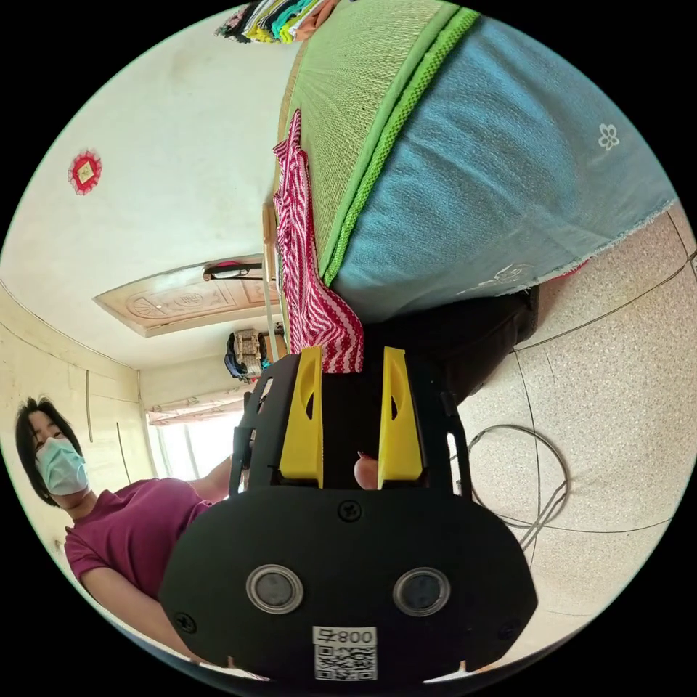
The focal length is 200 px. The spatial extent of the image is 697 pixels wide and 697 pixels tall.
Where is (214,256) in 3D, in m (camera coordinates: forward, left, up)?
(1.230, 1.041, 0.742)

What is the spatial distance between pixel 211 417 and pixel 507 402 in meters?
3.660

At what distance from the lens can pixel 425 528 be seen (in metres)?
0.040

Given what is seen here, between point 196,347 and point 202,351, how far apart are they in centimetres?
21.8

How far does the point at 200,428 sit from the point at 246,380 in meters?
1.419

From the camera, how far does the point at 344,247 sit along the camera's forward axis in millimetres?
129

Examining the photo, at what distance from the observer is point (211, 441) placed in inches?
112.90

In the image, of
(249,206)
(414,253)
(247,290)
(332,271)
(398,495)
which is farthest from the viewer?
(247,290)

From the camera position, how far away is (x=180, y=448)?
266.9cm

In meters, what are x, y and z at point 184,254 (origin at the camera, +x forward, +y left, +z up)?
(1.069, 1.218, 0.727)

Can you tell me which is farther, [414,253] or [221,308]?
[221,308]

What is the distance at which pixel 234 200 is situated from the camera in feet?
2.820

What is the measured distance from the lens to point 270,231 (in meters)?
0.877

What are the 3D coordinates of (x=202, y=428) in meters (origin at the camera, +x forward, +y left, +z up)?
(2.856, 2.615, -1.263)

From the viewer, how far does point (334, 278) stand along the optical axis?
0.163 metres

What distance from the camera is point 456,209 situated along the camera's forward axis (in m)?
0.086

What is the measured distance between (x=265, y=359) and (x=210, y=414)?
57.31 inches

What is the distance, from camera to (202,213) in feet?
2.781

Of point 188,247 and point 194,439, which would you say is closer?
point 188,247

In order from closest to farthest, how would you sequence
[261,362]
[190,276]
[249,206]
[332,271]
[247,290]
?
1. [332,271]
2. [249,206]
3. [190,276]
4. [247,290]
5. [261,362]

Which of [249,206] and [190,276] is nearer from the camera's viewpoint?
[249,206]

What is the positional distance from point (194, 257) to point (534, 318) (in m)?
1.908

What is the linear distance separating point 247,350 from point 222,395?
1.117 m
